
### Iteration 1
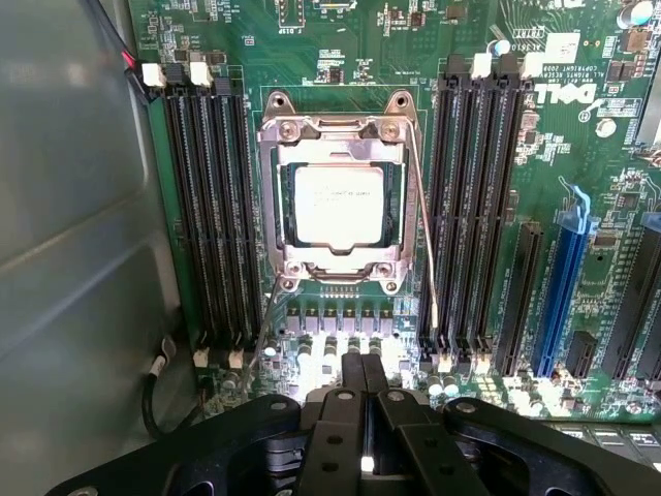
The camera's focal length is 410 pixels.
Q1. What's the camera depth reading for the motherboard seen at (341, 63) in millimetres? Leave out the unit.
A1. 181

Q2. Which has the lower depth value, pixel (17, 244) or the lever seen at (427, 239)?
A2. pixel (17, 244)


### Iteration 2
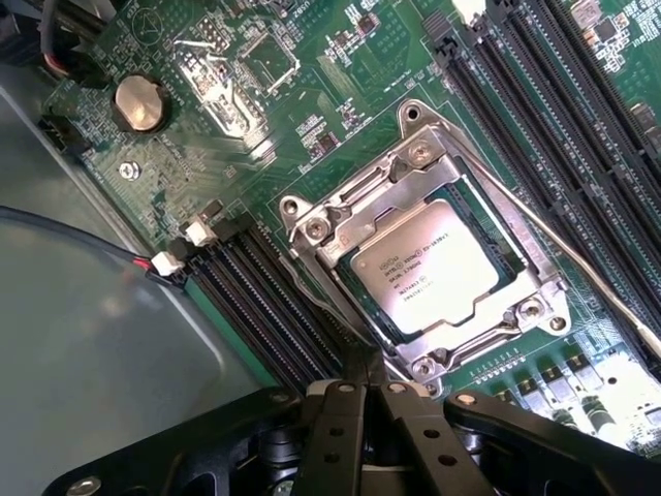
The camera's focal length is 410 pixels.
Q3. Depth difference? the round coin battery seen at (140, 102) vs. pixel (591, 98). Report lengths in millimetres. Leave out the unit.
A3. 27

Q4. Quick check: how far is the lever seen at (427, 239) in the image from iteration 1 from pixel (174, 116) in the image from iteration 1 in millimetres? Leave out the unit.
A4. 130

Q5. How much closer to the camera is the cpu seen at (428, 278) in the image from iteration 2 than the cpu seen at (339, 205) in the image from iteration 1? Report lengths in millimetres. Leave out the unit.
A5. 49


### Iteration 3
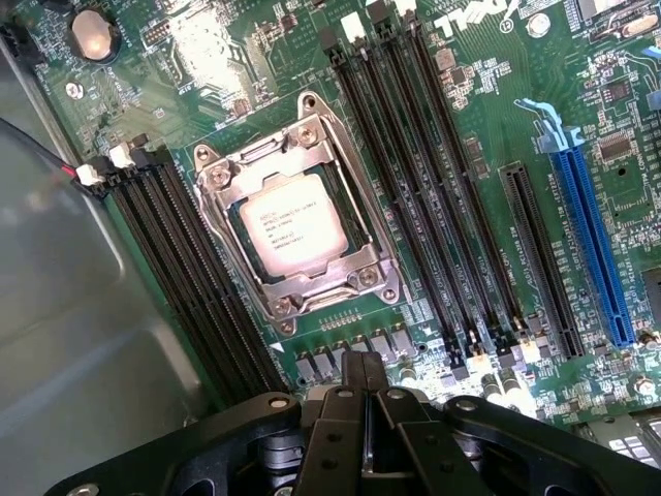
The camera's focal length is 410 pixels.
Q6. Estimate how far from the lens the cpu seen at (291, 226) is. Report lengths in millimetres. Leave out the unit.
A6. 188

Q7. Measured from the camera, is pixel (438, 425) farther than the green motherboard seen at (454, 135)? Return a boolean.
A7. false

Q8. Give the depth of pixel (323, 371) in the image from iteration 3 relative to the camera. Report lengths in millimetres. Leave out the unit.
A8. 214

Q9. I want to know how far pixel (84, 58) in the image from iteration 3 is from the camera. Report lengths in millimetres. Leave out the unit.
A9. 185

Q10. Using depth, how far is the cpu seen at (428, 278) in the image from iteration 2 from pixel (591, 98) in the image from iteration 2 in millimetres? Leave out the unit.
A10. 78

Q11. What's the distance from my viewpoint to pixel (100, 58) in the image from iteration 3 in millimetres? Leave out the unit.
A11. 184

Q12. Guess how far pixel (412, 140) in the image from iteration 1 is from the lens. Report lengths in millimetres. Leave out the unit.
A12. 186

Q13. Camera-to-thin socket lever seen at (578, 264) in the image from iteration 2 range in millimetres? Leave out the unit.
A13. 140

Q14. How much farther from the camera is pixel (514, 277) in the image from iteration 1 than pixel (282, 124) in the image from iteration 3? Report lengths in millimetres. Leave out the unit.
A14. 33

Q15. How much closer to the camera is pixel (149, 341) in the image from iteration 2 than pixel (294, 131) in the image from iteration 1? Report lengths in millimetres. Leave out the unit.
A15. 34

